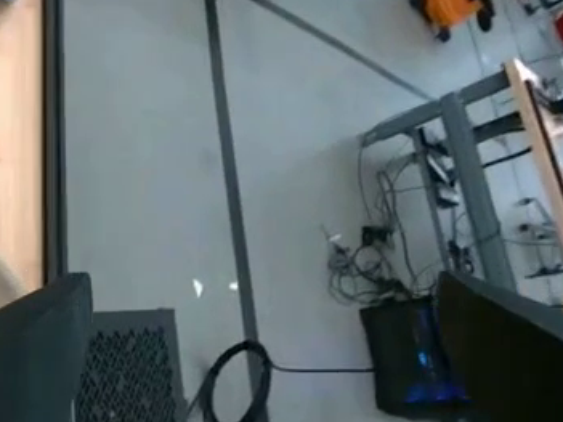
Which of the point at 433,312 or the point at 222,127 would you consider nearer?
the point at 222,127

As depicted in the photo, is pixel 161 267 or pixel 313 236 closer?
pixel 161 267

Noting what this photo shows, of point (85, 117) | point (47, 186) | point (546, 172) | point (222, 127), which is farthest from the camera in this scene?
point (546, 172)

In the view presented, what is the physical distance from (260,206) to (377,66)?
1705 mm

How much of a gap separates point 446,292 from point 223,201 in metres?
1.888

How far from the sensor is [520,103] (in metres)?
2.411

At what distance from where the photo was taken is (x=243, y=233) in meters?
2.005

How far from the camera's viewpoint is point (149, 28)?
1928mm

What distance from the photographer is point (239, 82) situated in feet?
7.416

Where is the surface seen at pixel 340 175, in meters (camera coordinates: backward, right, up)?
(-2.683, 0.288, 0.179)

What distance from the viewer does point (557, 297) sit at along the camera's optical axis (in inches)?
92.70

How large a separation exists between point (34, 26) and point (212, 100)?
5.069ft

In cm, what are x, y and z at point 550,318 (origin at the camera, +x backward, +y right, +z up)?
(-8.6, 4.1, -1.6)

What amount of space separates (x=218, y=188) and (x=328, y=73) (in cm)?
123.8

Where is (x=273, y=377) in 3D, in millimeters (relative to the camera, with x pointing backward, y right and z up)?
(-1920, -36, -613)

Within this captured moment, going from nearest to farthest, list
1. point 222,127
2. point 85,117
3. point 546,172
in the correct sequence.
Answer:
point 85,117, point 222,127, point 546,172

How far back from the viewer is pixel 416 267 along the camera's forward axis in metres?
2.993

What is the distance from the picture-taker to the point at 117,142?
1659mm

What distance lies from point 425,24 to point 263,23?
2192 mm

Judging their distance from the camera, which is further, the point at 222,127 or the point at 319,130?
the point at 319,130

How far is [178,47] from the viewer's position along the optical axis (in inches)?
79.79

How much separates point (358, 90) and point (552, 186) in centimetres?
121.0

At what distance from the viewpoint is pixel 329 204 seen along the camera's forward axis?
8.298 ft
